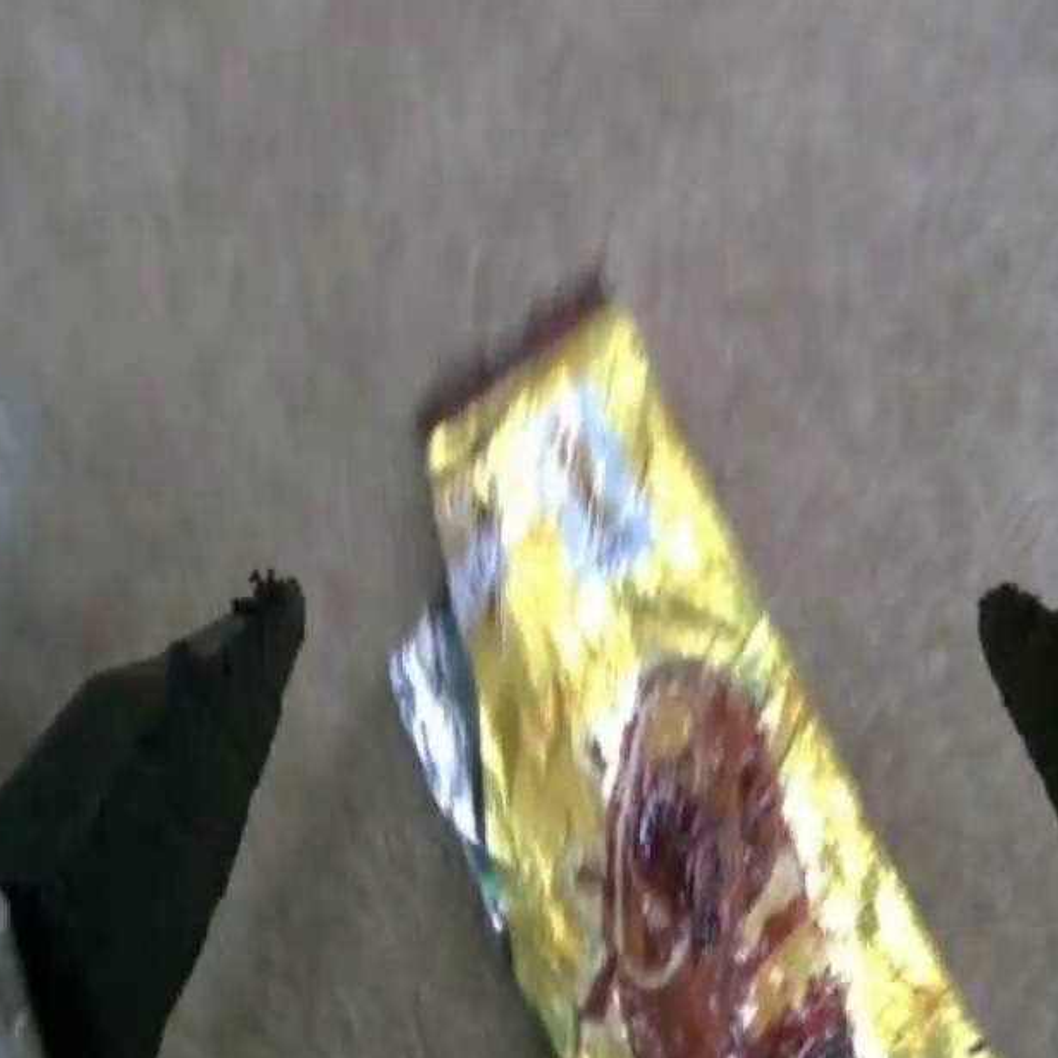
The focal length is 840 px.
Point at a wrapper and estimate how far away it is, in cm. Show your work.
Location: (730, 974)
Endpoints: (482, 876), (813, 712)
Span in the image = √((813 − 482)² + (876 − 712)²) = 369 px
Real span ≈ 6.9 cm
Distance = focal length × real span ÷ span in the image = 840 × 6.9 ÷ 369 = 15.7 cm
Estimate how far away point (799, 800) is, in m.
0.160
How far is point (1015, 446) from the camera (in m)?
0.221
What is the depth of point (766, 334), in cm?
21.4
